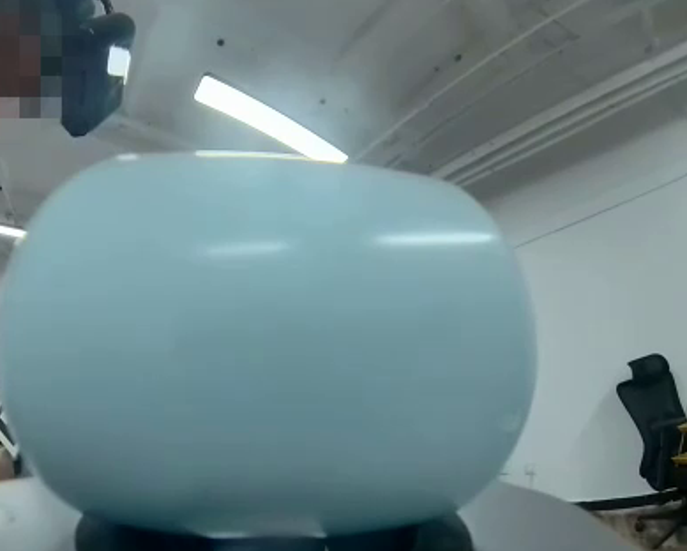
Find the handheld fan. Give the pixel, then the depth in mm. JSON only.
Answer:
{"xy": [258, 347], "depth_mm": 45}

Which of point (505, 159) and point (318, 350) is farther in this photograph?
point (505, 159)

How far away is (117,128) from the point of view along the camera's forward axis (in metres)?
1.868

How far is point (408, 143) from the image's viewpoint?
279.1 cm

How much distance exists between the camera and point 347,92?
2406 mm

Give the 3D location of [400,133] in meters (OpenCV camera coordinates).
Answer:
(0.636, -1.494, 2.769)

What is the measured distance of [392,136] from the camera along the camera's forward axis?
9.185 ft

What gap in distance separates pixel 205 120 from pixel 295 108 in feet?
2.941

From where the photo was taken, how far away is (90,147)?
1.851 metres

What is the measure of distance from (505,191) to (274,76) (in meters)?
2.343

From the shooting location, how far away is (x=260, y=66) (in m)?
1.988

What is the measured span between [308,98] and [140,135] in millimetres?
1682

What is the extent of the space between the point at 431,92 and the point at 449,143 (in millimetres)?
556

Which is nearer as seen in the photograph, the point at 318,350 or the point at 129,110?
the point at 318,350

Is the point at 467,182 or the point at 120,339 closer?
the point at 120,339

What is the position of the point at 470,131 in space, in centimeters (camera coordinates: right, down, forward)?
(136.2, -149.0, 265.8)

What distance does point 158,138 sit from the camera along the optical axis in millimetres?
2105

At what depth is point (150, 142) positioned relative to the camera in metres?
2.138
